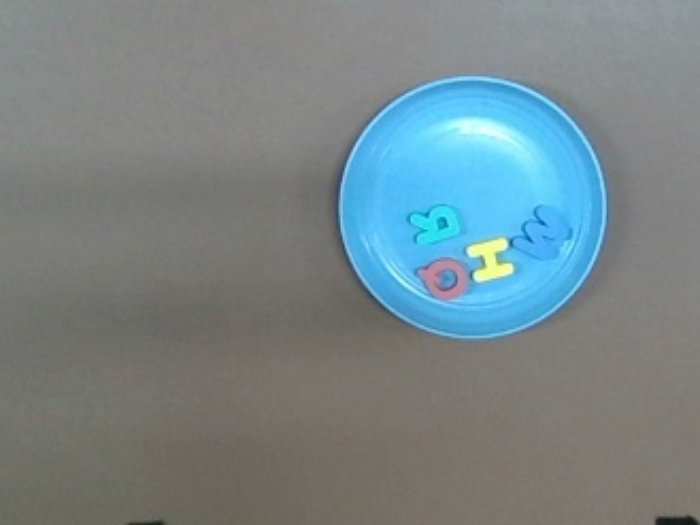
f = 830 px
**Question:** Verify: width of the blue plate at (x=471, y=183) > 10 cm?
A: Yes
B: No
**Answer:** A

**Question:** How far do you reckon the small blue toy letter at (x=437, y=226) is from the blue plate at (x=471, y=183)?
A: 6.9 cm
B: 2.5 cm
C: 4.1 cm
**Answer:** C

